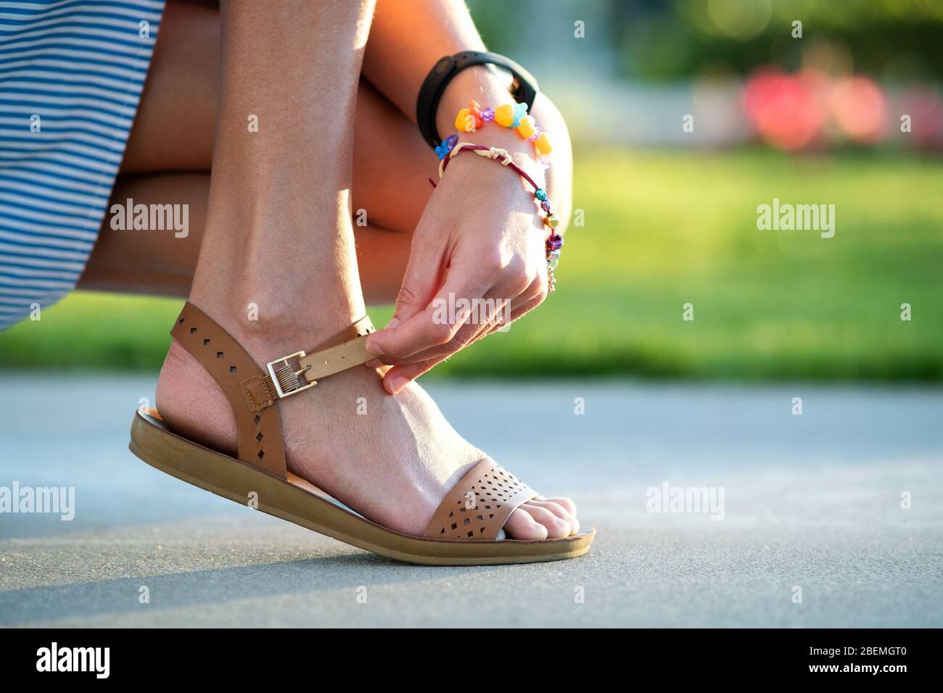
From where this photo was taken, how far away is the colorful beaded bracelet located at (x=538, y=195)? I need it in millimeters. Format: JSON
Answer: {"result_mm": 848}
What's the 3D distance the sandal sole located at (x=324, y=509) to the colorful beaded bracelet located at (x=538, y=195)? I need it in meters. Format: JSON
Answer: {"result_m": 0.190}
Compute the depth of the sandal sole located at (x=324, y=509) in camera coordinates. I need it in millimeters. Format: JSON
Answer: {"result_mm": 852}
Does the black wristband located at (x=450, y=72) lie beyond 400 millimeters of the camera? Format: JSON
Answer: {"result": true}
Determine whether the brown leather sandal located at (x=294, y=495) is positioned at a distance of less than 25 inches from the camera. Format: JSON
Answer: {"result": false}
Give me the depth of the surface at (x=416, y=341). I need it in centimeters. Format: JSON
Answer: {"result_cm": 81.2}
